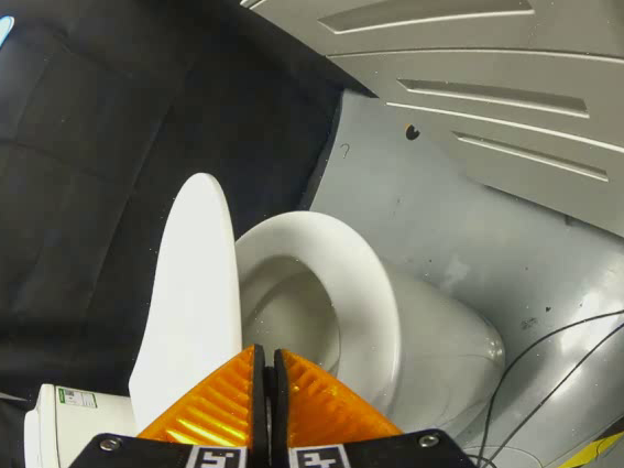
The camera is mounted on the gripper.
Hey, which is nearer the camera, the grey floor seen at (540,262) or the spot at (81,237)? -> the grey floor seen at (540,262)
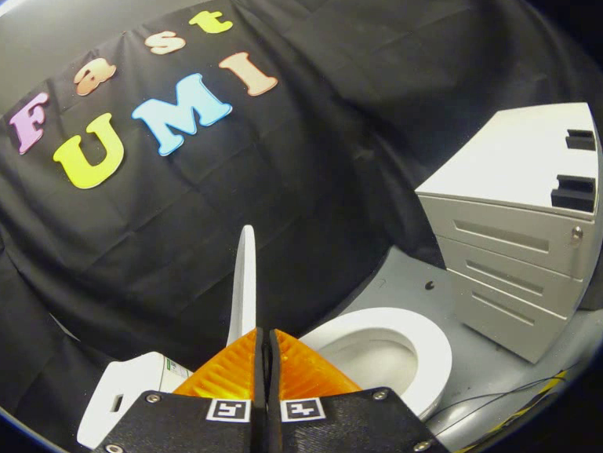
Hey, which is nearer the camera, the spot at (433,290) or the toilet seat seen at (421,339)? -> the toilet seat seen at (421,339)
